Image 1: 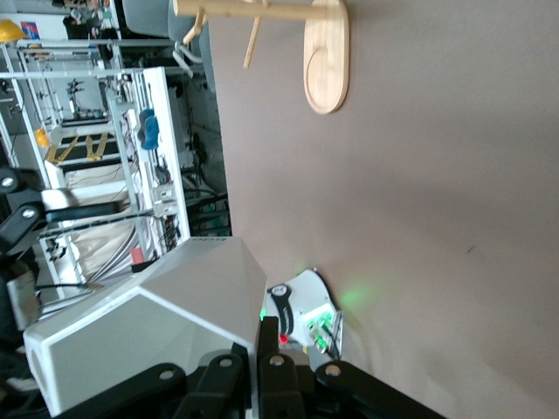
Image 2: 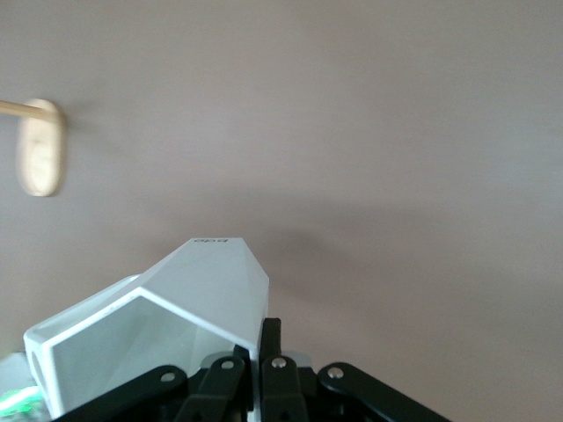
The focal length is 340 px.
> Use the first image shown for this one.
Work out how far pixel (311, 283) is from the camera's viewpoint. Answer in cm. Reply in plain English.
The picture puts pixel (311, 283) at a depth of 87.8 centimetres.
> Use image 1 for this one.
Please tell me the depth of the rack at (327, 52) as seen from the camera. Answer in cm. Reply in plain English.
The picture puts the rack at (327, 52) at a depth of 67.0 centimetres.
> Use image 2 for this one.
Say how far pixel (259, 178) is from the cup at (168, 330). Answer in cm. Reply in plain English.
Measured in 3D, the distance from pixel (259, 178) to the cup at (168, 330) is 35.2 centimetres.
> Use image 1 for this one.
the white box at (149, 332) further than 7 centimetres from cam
Yes.
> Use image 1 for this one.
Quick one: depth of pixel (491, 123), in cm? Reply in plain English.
Pixel (491, 123) sits 43.4 centimetres from the camera.
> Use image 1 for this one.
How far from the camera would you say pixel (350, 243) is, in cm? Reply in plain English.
The depth at pixel (350, 243) is 77.1 centimetres.
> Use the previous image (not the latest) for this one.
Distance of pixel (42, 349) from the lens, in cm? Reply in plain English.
The picture puts pixel (42, 349) at a depth of 13.6 centimetres.
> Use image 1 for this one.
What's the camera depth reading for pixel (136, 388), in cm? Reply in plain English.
Along the camera's viewing axis, pixel (136, 388) is 10.1 centimetres out.
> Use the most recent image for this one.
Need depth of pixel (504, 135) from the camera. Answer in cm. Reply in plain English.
The depth at pixel (504, 135) is 37.2 centimetres.
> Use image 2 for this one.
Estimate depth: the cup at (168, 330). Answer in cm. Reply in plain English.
Judging by eye, the cup at (168, 330) is 19.3 centimetres from the camera.
